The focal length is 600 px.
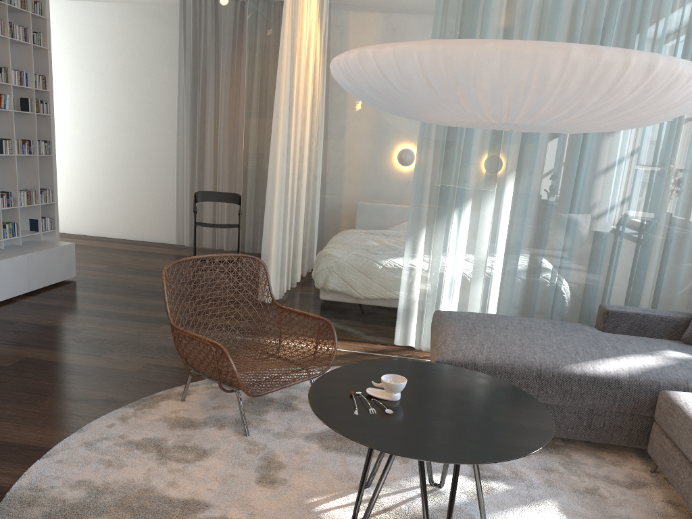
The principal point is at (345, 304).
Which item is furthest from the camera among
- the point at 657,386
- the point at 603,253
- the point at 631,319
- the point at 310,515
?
the point at 603,253

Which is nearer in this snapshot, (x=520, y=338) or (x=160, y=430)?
(x=160, y=430)

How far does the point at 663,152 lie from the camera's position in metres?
3.45

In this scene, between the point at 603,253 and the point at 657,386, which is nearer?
the point at 657,386

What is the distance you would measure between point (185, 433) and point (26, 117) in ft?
11.5

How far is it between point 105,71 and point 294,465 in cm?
635

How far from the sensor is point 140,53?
7.01 m

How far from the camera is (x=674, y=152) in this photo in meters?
3.45

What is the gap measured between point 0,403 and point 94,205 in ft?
17.1

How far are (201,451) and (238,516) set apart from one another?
1.68 feet

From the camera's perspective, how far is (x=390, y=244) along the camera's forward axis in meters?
3.81

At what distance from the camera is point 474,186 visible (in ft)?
12.0

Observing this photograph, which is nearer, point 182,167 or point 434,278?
point 434,278

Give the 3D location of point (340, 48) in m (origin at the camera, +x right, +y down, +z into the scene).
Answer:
(-0.03, -1.53, 3.58)

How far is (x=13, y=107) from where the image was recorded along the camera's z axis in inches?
179

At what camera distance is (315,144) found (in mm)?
3729

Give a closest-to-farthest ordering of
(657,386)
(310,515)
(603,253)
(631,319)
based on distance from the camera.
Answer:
1. (310,515)
2. (657,386)
3. (631,319)
4. (603,253)

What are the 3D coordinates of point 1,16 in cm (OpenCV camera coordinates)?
(-252, -211, 438)

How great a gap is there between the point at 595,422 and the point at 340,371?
1245 millimetres

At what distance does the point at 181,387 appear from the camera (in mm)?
3199

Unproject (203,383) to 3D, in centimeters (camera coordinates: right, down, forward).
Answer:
(-78, 43, 327)

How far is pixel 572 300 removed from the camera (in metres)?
3.73

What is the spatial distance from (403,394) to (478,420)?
29 centimetres
